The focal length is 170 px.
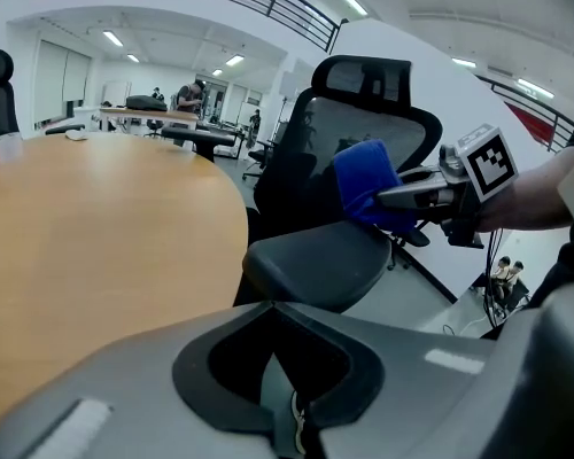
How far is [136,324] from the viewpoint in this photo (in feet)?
0.339

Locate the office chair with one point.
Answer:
[357,125]

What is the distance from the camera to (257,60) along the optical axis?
307.4cm

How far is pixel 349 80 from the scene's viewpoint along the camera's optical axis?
1.376 feet

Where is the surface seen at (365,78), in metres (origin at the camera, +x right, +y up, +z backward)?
(0.241, 0.436, -0.383)

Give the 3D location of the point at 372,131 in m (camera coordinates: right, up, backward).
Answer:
(0.253, 0.280, -0.435)

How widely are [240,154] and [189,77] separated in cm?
443.0

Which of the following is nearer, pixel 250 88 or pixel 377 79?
pixel 377 79

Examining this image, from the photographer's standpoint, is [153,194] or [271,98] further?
[271,98]

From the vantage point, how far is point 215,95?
4429mm

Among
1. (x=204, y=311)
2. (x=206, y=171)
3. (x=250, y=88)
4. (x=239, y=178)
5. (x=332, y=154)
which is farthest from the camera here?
(x=250, y=88)

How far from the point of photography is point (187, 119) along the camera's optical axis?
53.36 inches

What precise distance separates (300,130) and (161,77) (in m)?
7.378

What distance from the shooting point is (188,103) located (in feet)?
7.450

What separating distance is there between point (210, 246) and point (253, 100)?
628.4cm

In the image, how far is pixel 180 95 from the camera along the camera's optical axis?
85.16 inches

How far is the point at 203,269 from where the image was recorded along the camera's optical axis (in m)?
0.178

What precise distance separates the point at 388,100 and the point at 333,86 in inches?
7.88
